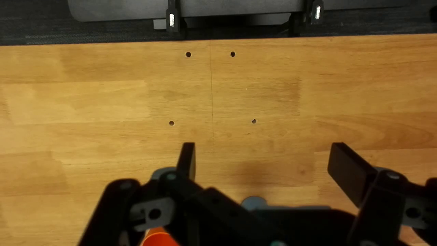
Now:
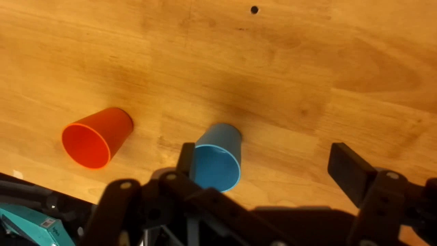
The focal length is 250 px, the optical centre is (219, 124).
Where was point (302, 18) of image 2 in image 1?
[283, 118]
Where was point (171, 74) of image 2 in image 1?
[206, 174]
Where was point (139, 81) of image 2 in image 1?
hidden
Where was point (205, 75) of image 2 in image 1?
[231, 167]
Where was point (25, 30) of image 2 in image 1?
[88, 175]
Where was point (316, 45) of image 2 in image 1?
[296, 131]
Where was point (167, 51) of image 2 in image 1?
[201, 160]
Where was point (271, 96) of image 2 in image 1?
[279, 168]
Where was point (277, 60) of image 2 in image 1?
[275, 146]
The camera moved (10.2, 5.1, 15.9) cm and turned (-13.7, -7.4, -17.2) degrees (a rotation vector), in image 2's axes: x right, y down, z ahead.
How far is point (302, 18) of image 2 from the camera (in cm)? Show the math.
In image 1: (283, 118)
Lens distortion: small
Without the rotation = (283, 118) rotated by (13.7, 7.4, 17.2) degrees = (329, 82)
Parallax in y = 82 − 18 = 64 px
Pixels from centre = 82 − 124 = -42 px
Depth = (focal length × move down − pixels from centre × move ahead) / parallax = (250 × 5.1 − (-42) × 15.9) / 64 = (1275 − (-667.8)) / 64 = 1942.8 / 64 = 30.4 cm
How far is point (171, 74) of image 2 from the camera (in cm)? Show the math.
In image 1: (206, 174)
Lens distortion: small
Without the rotation = (206, 174) rotated by (13.7, 7.4, 17.2) degrees = (233, 113)
Parallax in x = 233 − 171 = 62 px
Pixels from centre = 233 − 219 = 14 px
Depth = (focal length × move right − pixels from centre × move ahead) / parallax = (250 × 10.2 − 14 × 15.9) / 62 = (2550 − 222.6) / 62 = 2327.4 / 62 = 37.5 cm
